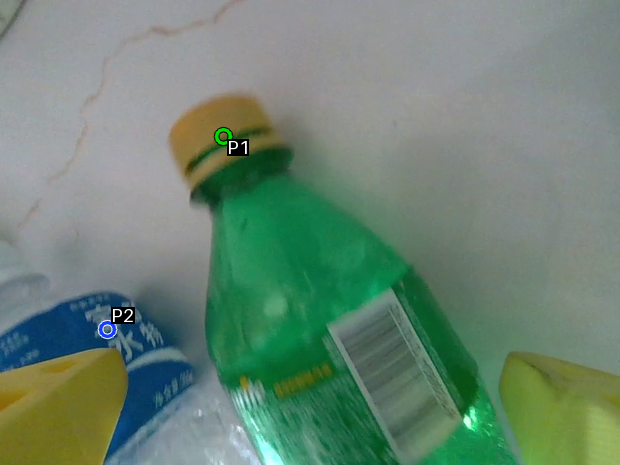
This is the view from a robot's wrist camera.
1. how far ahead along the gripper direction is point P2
25 mm
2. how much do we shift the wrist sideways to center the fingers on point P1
left by 24 mm
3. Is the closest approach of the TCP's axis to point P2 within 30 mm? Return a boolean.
false
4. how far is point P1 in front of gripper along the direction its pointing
32 mm
